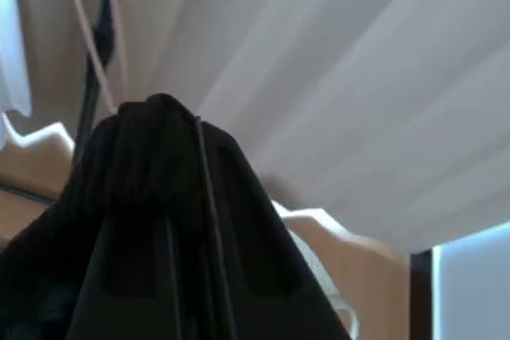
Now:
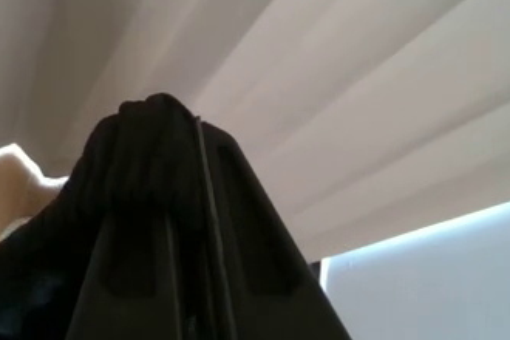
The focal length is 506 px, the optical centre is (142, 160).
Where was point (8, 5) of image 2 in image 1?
[147, 1]
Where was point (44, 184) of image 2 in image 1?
hidden
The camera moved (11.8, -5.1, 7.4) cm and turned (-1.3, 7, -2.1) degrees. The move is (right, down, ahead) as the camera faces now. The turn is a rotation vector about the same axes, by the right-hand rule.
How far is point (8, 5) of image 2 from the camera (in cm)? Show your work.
Same point in image 1: (147, 1)
Lens distortion: small
Without the rotation = (147, 1) rotated by (1.3, -7, 2.1) degrees = (91, -13)
Shift in x = 91 − 8 = 83 px
Pixels from centre = 91 − 142 = -51 px
Depth = (focal length × move right − pixels from centre × move ahead) ÷ shift = (506 × 11.8 − (-51) × 7.4) ÷ 83 = (5970.8 − (-377.4)) ÷ 83 = 6348.2 ÷ 83 = 76.5 cm
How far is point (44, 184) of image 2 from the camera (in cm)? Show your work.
Same point in image 1: hidden, so can't triangulate
Depth by eye ≈ 135.7 cm
